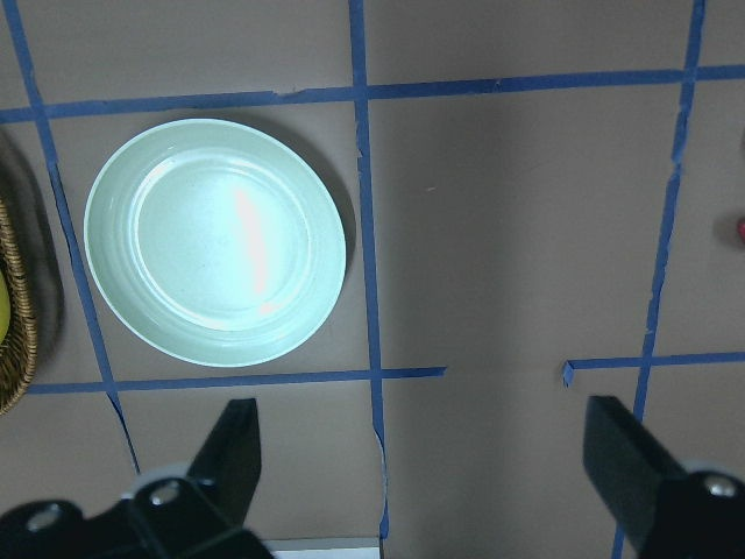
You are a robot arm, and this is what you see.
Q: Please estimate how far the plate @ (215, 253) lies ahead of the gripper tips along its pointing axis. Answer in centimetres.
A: 27.7
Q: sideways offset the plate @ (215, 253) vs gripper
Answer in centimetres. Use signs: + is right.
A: -15.0
